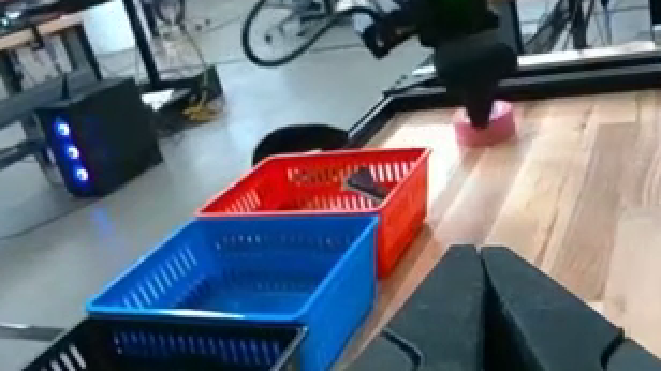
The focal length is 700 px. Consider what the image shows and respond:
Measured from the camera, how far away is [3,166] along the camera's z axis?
12.363 ft

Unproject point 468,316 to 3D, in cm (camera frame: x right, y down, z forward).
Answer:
(1.6, 1.5, 7.9)

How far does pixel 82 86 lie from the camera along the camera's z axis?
12.233 ft

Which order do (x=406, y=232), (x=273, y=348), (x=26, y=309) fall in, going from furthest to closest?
(x=26, y=309) → (x=406, y=232) → (x=273, y=348)

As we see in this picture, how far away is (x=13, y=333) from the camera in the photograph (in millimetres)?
2497

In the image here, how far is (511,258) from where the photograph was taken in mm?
99

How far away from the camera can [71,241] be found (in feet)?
10.53

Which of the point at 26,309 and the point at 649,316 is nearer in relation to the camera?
the point at 649,316

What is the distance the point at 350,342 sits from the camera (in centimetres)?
42.2

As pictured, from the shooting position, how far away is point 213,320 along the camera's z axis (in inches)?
14.66

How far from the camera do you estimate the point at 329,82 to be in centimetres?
456.9

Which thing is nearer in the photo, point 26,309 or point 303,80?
point 26,309

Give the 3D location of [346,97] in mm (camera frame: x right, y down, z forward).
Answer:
(105, -518, 4109)

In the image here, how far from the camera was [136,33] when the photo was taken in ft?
15.79

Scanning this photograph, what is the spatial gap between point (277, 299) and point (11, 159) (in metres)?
3.67

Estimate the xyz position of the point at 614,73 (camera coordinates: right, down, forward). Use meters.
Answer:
(0.302, -0.119, 0.706)

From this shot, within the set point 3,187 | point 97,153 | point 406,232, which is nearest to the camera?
point 406,232

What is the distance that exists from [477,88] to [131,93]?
3.39 m

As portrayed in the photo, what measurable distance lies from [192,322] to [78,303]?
2.36 metres

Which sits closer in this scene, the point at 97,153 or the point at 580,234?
the point at 580,234

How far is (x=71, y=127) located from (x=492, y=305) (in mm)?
3667

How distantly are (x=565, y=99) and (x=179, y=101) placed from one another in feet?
13.45

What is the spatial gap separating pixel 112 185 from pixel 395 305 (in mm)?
3428
